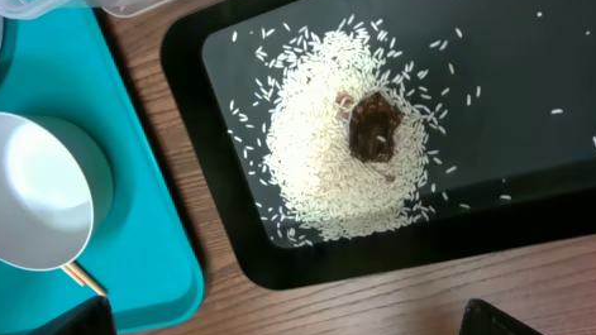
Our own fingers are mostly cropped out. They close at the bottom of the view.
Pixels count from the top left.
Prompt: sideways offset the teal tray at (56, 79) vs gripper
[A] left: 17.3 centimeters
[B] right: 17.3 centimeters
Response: A

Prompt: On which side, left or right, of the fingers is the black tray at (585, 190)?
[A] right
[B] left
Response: A

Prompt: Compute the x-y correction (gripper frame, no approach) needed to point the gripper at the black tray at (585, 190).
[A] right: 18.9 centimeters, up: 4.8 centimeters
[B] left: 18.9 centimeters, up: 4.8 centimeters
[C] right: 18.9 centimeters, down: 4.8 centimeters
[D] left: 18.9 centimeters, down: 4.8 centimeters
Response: C

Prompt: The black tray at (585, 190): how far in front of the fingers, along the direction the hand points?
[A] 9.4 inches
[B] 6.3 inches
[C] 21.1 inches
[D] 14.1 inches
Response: B

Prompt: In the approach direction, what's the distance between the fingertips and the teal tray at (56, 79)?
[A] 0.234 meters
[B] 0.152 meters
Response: A

